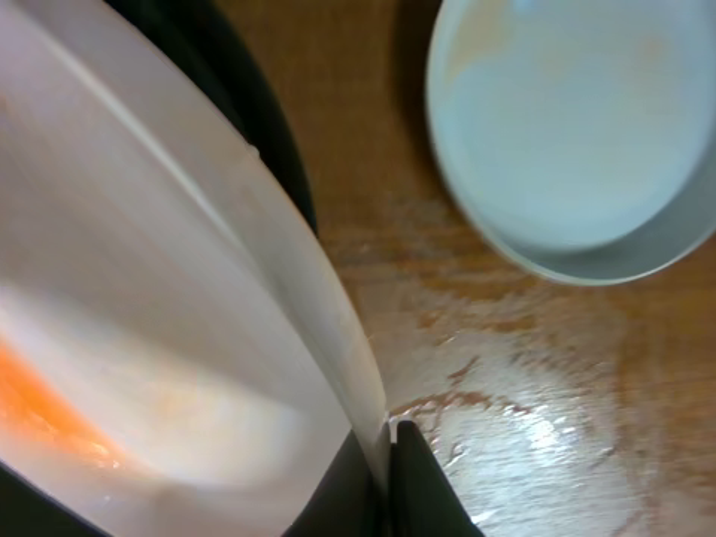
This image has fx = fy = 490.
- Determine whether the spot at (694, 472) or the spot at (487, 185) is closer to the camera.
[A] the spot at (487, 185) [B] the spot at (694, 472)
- A
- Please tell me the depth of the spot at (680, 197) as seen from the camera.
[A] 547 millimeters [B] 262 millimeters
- B
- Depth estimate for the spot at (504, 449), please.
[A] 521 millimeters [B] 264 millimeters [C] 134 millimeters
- B
